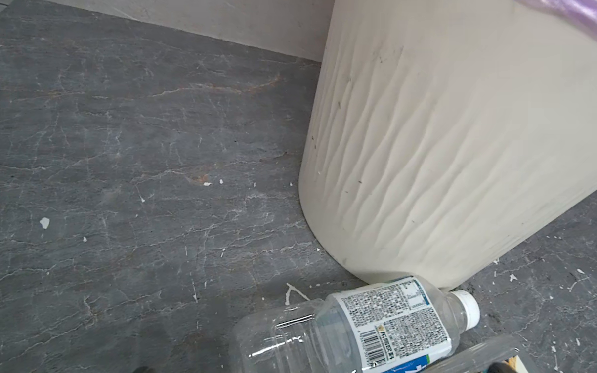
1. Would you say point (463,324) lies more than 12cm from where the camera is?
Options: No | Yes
Yes
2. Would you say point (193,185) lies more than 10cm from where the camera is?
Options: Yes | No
Yes
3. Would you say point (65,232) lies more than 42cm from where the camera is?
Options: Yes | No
No
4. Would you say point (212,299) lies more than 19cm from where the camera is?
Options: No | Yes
Yes
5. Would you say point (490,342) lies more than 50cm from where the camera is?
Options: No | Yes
No
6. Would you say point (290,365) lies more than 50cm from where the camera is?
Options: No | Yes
No
